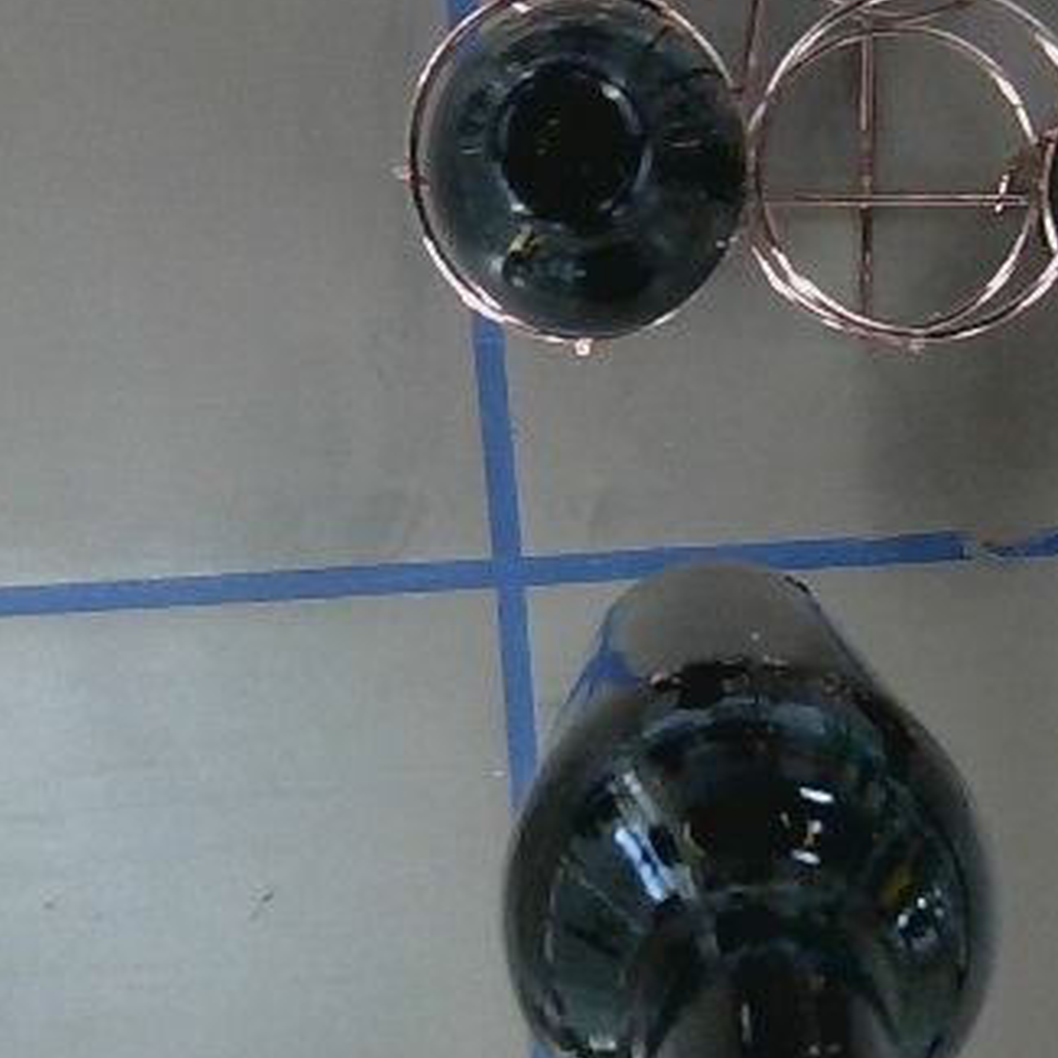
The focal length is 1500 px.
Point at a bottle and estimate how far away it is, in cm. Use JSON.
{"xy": [581, 128], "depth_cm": 23.7}
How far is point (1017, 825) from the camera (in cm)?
52.4
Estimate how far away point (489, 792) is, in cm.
51.8
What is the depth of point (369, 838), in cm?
52.1
